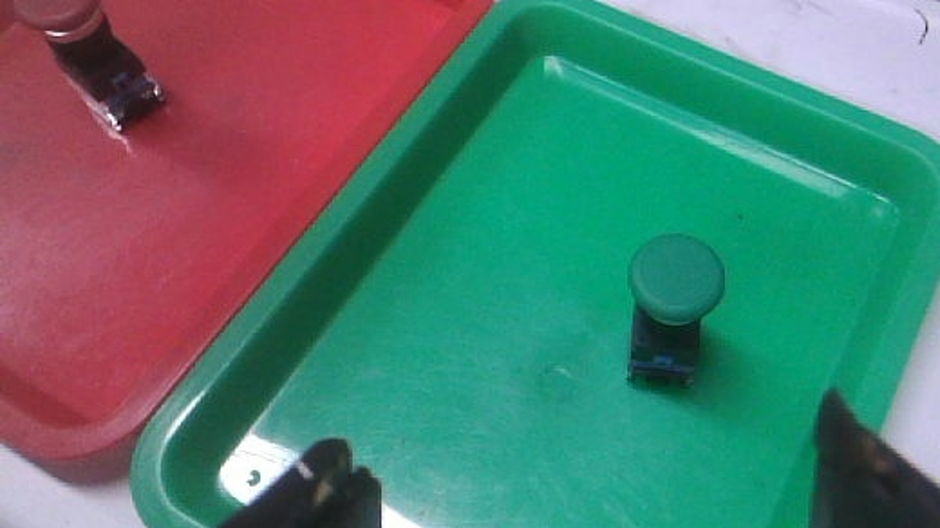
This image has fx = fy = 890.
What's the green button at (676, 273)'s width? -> I'd put it at 3.7 centimeters.
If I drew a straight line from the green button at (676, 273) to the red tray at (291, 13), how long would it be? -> Just about 29.5 centimeters.
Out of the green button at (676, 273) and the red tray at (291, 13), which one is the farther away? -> The red tray lies farther out.
